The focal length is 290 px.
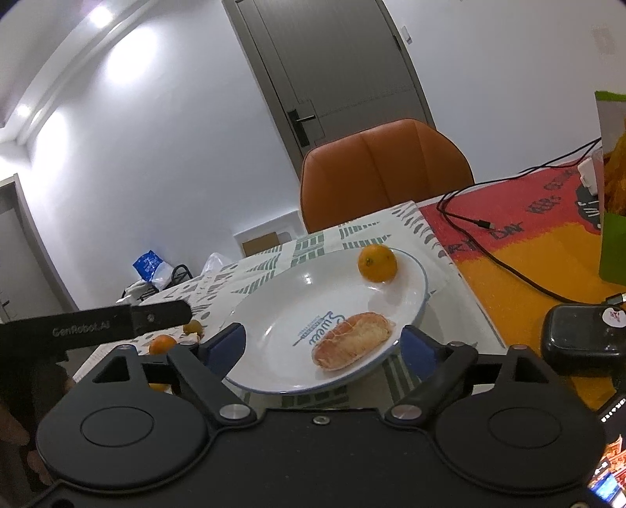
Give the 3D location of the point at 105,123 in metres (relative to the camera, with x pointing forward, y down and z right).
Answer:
(1.543, -0.993, -1.597)

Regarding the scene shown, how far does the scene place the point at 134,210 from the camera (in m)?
1.81

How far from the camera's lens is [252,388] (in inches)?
7.45

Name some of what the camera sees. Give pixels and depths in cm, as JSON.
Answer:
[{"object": "white plate", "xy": [282, 312], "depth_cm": 32.8}, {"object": "peeled citrus segment", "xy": [352, 339], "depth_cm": 22.9}, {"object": "orange", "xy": [377, 263], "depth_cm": 28.1}]

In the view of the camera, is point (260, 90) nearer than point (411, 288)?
No

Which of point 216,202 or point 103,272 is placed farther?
point 103,272

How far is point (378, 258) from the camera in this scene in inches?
11.05

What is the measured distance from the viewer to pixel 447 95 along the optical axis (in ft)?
3.87

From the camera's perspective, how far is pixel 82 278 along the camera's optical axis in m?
2.06

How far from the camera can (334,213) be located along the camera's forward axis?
0.75m

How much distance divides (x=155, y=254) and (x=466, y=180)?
2.05 metres

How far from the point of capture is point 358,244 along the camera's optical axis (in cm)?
43.9

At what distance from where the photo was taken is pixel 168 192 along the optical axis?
176.7 centimetres

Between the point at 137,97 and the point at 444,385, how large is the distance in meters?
2.24

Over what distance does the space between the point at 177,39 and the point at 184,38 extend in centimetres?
5.7

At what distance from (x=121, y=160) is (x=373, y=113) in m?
1.75

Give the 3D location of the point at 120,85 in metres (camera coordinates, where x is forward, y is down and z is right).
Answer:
(1.440, -1.233, -1.437)
